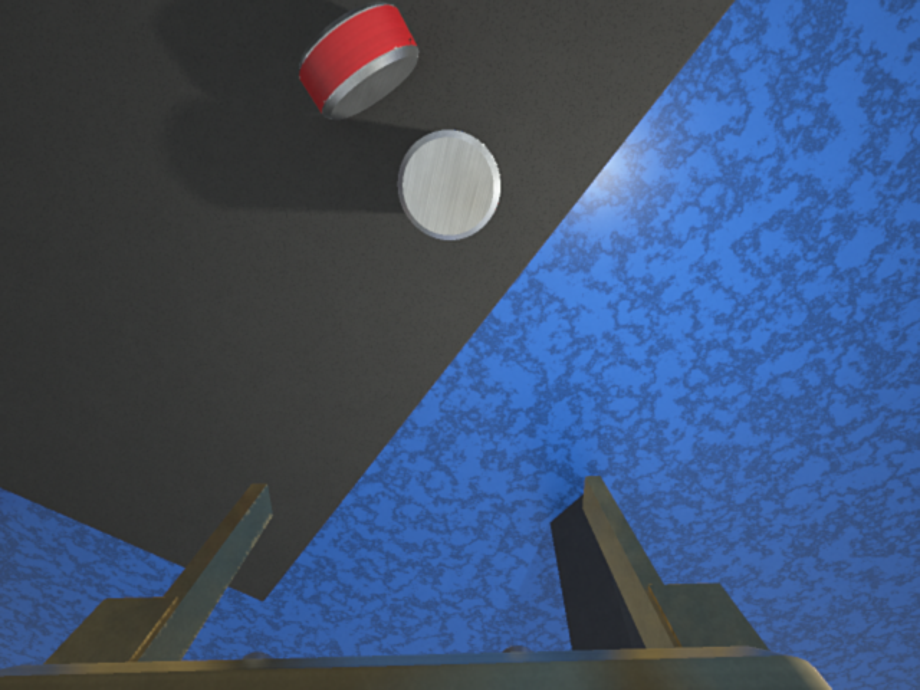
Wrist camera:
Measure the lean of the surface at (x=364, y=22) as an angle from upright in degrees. about 59°
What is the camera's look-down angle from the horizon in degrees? about 64°
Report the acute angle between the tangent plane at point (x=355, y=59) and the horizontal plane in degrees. about 8°
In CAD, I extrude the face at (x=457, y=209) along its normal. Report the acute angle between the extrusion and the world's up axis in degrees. about 0°
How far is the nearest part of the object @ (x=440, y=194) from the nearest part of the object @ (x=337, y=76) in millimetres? about 52mm
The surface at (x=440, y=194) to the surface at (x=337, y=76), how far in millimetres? about 106mm
